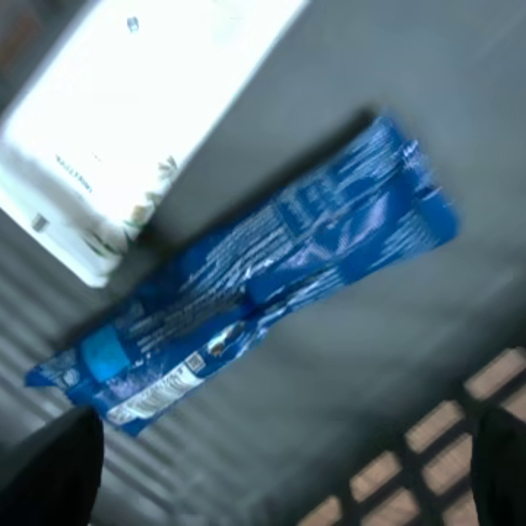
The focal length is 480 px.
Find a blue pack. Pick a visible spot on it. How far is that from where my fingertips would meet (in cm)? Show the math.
Where the fingertips would meet: at (275, 432), depth ≈ 9.5 cm
Blue pack: at (361, 214), depth ≈ 18.6 cm
Ahead = object depth - fingertip depth = 18.6 - 9.5 = 9.1 cm
Right of the fingertips ≈ 3.3 cm
Down from the fingertips ≈ -5.4 cm
Total distance = √(ahead² + right² + down²) = √(9.1² + 3.3² + (-5.4)²) = 11.1 cm
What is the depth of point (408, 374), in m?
0.23
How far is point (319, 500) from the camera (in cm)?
23.4
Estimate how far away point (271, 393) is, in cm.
23.5
